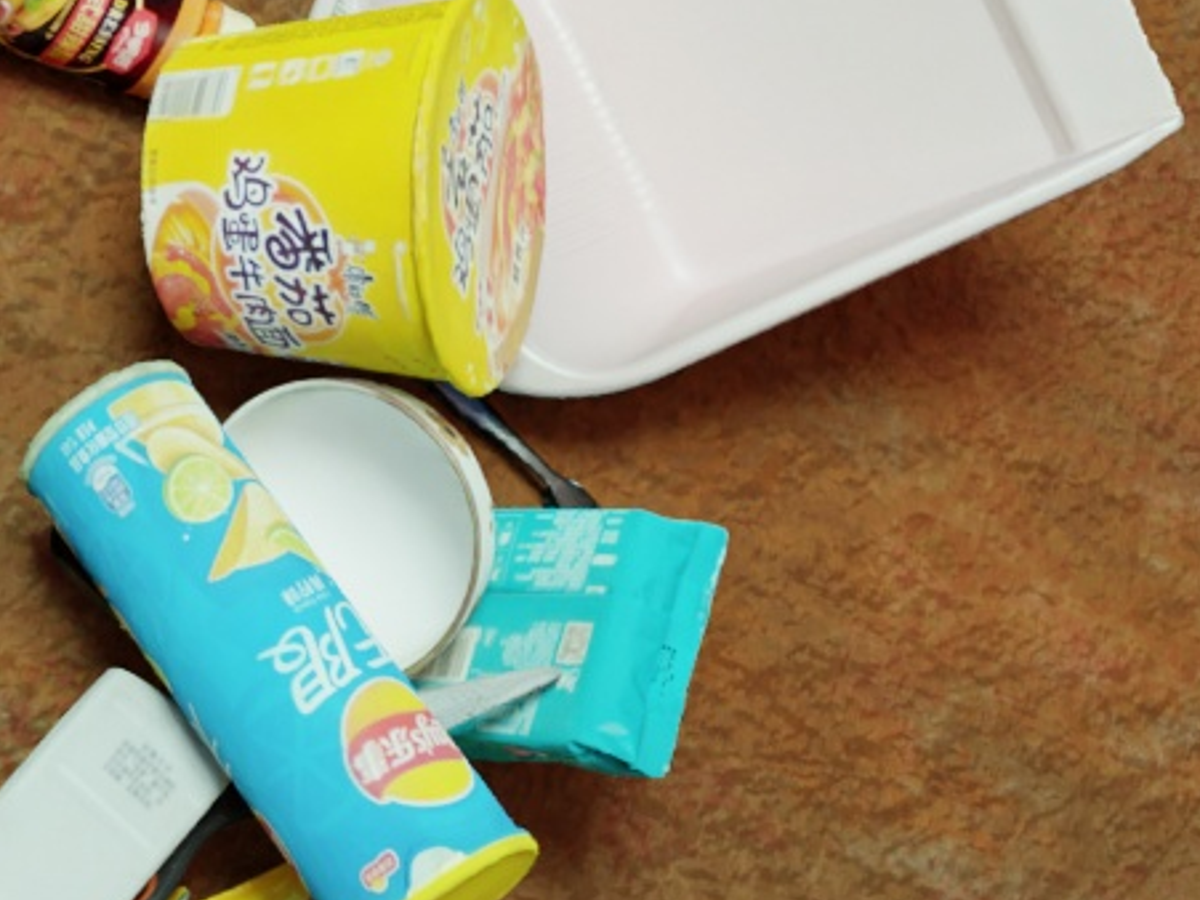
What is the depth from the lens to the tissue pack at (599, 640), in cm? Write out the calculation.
Opposite edges: (430, 667), (696, 667)
Actual span across the view ≈ 9.6 cm
Apparent span = 696 − 430 = 266 px
Focal length ≈ 2440 px
Depth = focal length × actual span / apparent span = 2440 × 9.6 / 266 = 88.1 cm
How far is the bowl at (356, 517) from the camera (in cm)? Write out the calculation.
Opposite edges: (258, 394), (443, 649)
Actual span across the view ≈ 11.5 cm
Apparent span = √((443 − 258)² + (649 − 394)²) = 315 px
Depth = focal length × actual span / apparent span = 2440 × 11.5 / 315 = 89.1 cm
